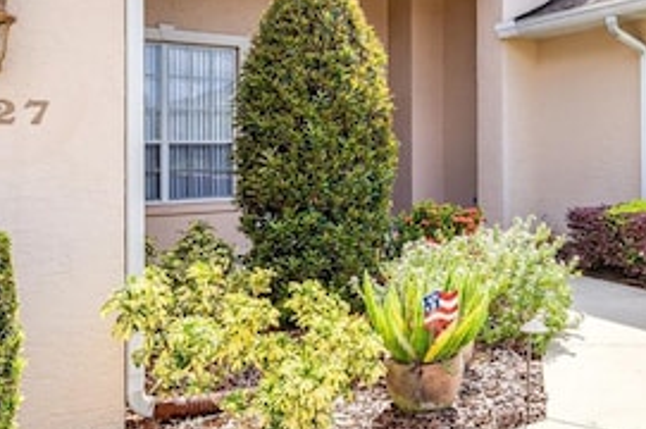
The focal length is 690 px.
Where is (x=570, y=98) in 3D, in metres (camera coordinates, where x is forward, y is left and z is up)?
(10.74, -4.06, 1.90)

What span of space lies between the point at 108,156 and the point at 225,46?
555cm

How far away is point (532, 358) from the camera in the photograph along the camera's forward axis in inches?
231

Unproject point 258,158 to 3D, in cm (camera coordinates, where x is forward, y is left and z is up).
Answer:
(682, 56, 54)

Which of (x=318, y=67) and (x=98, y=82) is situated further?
(x=318, y=67)

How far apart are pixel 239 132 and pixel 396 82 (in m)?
6.17

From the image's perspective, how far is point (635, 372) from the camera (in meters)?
5.42

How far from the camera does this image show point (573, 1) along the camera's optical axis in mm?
10276

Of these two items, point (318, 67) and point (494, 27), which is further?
point (494, 27)

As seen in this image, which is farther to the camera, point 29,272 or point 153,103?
point 153,103

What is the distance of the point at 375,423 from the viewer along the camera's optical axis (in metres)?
4.74

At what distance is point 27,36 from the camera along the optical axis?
452 cm

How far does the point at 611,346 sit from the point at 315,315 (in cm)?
298

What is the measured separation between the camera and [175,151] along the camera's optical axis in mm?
9762

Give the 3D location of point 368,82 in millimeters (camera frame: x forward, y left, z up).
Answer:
(6741, -467, 1292)

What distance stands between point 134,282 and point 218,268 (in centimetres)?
101

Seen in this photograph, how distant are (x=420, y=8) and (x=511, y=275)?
7455mm

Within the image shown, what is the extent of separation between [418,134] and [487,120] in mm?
1610

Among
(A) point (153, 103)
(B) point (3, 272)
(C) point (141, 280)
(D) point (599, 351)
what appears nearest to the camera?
(B) point (3, 272)

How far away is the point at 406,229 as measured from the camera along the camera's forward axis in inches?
350

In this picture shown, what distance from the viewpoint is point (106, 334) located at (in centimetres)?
480

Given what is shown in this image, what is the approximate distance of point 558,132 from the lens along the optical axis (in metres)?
11.0

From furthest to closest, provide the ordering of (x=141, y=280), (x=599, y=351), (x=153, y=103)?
(x=153, y=103) → (x=599, y=351) → (x=141, y=280)
